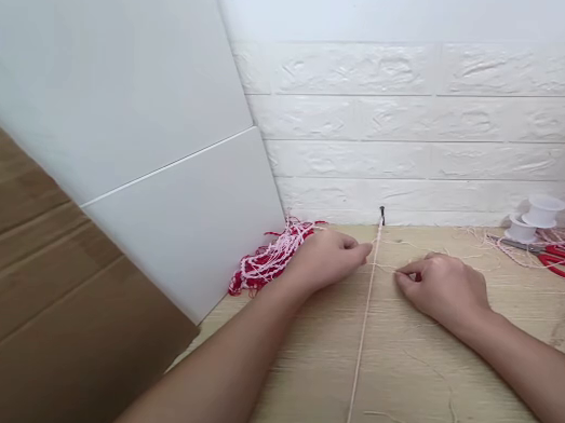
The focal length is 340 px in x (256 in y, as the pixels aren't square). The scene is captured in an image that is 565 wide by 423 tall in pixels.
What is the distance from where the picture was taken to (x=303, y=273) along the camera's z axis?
0.373 meters

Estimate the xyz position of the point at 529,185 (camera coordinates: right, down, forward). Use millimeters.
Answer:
(358, -52, 422)

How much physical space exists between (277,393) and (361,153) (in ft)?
1.225

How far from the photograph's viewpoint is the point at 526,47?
1.009ft

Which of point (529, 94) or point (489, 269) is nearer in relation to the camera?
point (529, 94)

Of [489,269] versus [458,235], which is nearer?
[489,269]

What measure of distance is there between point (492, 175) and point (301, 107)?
0.947ft

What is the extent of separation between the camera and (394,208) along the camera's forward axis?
525 mm

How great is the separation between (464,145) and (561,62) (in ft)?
0.532

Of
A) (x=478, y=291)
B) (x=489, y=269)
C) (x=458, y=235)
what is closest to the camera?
(x=478, y=291)

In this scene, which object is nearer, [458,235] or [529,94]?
[529,94]

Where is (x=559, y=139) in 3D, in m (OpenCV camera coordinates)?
(0.356, -0.129, 0.361)

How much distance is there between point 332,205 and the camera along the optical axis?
55.5cm

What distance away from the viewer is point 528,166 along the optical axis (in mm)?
399

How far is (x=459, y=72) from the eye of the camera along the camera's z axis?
34.9 centimetres

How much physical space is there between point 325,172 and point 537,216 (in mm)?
328

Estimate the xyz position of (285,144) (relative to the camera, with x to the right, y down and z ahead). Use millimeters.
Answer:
(7, -122, 497)

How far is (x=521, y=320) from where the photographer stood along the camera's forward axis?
32.5 centimetres

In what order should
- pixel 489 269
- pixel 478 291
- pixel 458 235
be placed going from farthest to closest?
pixel 458 235, pixel 489 269, pixel 478 291

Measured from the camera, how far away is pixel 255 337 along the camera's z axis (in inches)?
13.15

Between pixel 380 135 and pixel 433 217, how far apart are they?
201mm

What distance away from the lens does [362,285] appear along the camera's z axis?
0.436 metres

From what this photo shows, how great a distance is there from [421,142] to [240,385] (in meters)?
0.396
